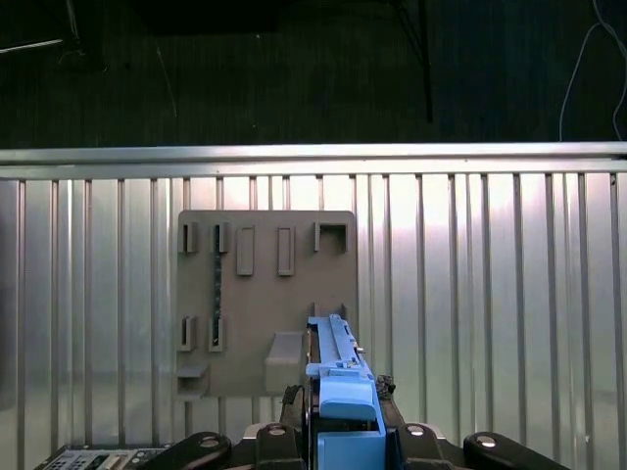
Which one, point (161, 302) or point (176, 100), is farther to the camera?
point (176, 100)

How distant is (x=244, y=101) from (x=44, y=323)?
1.002 meters

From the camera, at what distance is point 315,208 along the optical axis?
46.2cm

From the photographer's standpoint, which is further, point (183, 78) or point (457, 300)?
point (183, 78)

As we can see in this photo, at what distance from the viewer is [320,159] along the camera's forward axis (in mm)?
464

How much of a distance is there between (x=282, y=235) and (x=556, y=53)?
4.529 ft

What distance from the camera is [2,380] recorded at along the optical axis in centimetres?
45.3

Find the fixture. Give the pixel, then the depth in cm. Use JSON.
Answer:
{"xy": [264, 294], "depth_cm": 44.8}

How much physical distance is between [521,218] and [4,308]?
24.74 inches

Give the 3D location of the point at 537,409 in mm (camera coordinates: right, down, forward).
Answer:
(268, 204, 459)

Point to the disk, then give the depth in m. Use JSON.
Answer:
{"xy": [339, 372], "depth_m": 0.136}

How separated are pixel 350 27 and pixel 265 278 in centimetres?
114.8

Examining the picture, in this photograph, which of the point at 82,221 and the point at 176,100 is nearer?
the point at 82,221

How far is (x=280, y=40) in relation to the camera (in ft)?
4.230

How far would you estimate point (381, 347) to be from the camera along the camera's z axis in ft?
1.507

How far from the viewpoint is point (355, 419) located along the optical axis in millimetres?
119

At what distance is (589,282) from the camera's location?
18.29 inches

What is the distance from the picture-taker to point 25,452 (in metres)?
0.451

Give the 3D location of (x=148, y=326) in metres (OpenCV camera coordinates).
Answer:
(-0.196, 0.103, 0.457)
